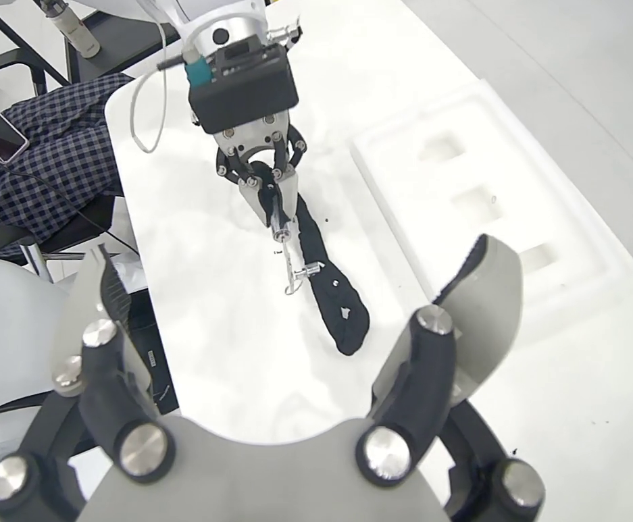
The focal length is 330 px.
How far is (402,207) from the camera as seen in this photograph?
1.396 ft

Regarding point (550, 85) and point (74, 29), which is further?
point (550, 85)

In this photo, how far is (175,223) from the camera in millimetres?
499

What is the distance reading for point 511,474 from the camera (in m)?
0.07

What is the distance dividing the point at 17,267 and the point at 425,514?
0.50m

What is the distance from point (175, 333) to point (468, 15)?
5.087 ft

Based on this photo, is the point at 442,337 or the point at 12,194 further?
the point at 12,194

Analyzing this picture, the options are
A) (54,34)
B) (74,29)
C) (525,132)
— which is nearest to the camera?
(525,132)

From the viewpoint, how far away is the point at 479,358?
3.55 inches

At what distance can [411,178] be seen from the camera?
1.439 ft

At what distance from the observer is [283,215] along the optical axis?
1.003ft

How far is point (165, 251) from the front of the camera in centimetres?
48.9

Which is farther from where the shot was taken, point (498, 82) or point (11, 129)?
point (498, 82)

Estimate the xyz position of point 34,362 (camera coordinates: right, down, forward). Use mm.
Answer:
(-334, 124, 348)

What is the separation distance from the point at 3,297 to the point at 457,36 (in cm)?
156.1

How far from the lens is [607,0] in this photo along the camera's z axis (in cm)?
115.0

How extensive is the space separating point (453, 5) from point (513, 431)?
153.5cm

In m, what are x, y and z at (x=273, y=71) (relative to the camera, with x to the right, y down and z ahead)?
(-0.026, -0.114, 0.181)

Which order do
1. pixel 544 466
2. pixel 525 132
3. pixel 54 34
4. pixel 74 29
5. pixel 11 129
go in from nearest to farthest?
pixel 544 466 < pixel 525 132 < pixel 11 129 < pixel 74 29 < pixel 54 34

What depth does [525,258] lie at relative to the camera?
401 mm

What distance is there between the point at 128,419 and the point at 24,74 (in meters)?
2.48

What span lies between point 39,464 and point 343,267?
15.82 inches

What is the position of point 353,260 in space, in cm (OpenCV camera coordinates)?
(4.8, -0.1, 45.5)
